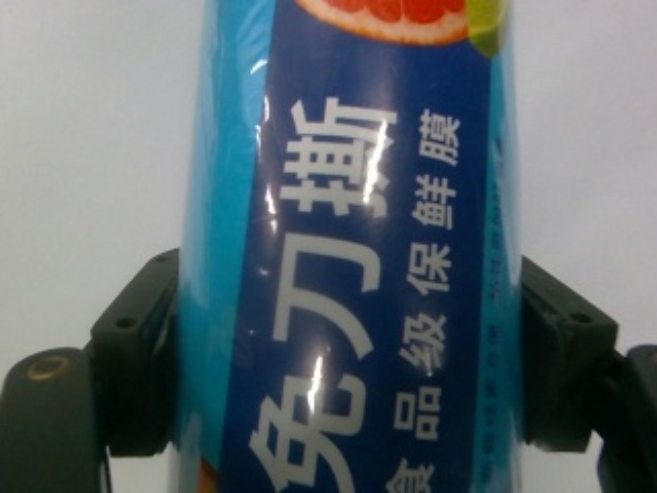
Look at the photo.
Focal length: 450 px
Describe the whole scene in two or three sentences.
A roll of food-grade cling film in shiny blue packaging lies between the two black jaws of a gripper. The packaging has large pale Chinese characters and a picture of cut citrus fruit near the top. The background is a plain, pale surface.
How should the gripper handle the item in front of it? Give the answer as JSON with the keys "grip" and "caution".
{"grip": "close both jaws evenly on opposite sides with moderate force", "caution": "the glossy wrapping may slip and the round shape may roll"}
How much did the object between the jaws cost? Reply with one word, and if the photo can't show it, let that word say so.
Unknown
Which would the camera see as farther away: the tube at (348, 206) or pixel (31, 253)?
Pixel (31, 253).
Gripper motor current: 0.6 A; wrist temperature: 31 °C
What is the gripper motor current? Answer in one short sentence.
The gripper motor current is 0.6 A.
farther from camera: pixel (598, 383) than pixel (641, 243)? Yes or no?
No.
